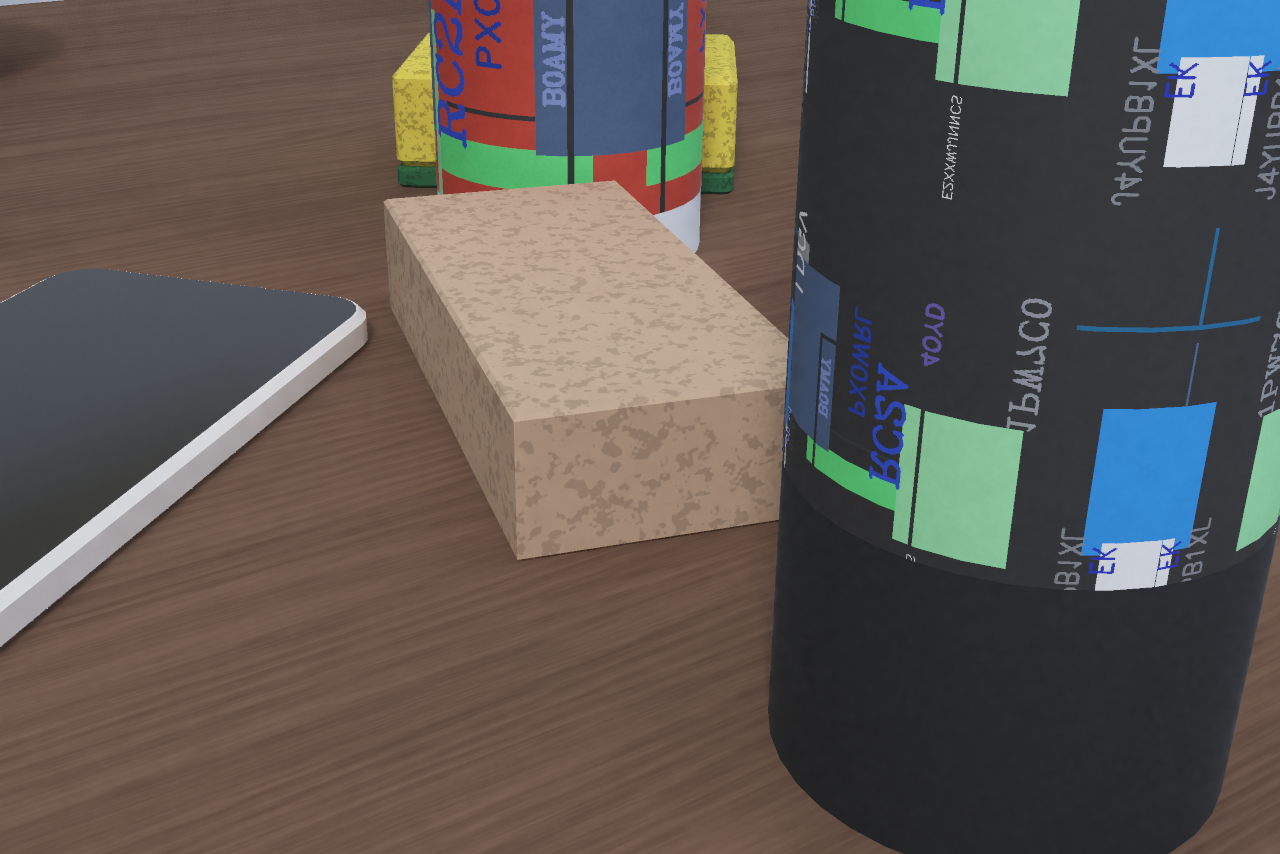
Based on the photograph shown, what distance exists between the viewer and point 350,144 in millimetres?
474

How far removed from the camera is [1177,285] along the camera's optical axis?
14.8cm

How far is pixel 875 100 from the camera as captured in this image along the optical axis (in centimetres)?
15.3

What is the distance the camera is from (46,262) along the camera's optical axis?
1.221 feet

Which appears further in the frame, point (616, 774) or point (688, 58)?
point (688, 58)

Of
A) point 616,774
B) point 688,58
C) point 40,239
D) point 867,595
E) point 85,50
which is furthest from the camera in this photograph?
point 85,50

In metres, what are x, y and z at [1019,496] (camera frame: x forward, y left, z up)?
(0.159, -0.040, -0.007)

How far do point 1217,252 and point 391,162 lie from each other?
0.341 metres

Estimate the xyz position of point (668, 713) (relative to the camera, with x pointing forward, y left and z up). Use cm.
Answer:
(20.9, -0.4, -3.9)

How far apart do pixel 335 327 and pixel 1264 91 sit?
21.1 cm

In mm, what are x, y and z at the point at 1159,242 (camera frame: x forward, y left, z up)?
(146, -50, 18)

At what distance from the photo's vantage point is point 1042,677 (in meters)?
0.168

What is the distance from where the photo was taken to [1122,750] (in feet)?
0.566

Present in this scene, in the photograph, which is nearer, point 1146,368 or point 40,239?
point 1146,368

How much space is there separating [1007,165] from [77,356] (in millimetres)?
211

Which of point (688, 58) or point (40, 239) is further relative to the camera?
point (40, 239)

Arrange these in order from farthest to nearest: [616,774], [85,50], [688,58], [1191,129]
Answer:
[85,50]
[688,58]
[616,774]
[1191,129]

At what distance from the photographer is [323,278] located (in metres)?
0.364

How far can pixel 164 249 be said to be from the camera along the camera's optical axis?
382mm

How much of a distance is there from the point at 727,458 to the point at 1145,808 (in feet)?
0.303

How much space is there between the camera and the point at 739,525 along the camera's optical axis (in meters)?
0.255

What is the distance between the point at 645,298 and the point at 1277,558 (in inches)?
4.60

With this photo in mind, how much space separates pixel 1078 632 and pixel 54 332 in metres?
0.224
